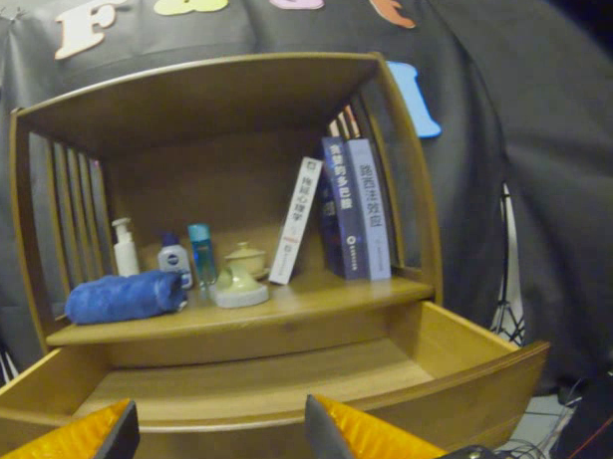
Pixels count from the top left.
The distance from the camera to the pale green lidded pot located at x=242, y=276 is 0.46 meters.
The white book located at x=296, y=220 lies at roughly 0.57 meters from the camera.
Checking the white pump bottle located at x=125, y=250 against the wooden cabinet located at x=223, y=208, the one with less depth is the white pump bottle.
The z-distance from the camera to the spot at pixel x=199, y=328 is 0.35 meters.
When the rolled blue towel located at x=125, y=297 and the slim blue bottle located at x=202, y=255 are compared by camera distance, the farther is the slim blue bottle.
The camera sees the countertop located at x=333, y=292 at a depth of 0.47 meters.
